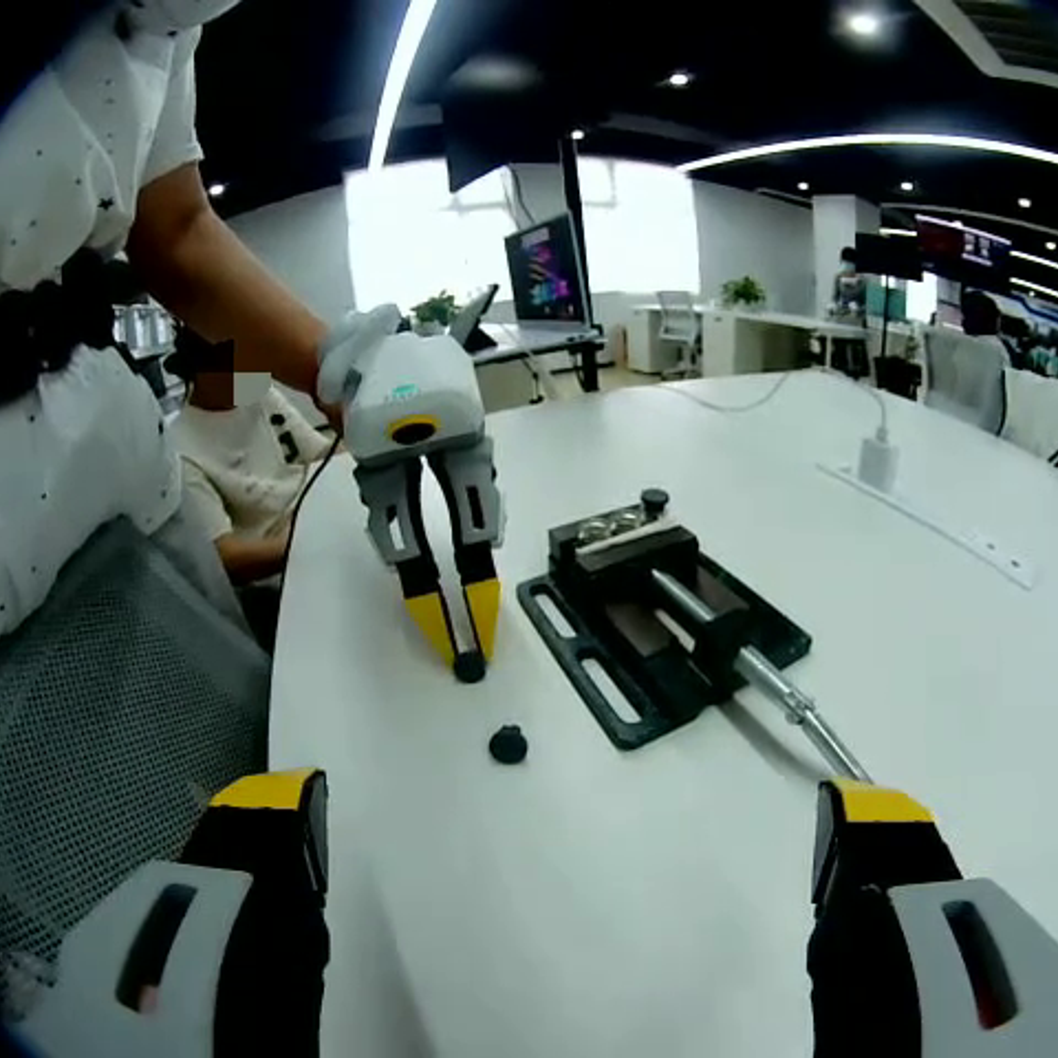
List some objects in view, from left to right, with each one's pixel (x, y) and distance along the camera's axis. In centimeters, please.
1. green potted plant: [430, 316], 277.0 cm
2. computer monitor: [463, 327], 83.1 cm
3. computer monitor: [545, 274], 83.9 cm
4. white office chair: [679, 320], 369.9 cm
5. white desk: [735, 340], 318.1 cm
6. green potted plant: [746, 289], 321.9 cm
7. white power adapter: [878, 459], 40.9 cm
8. computer monitor: [895, 256], 212.3 cm

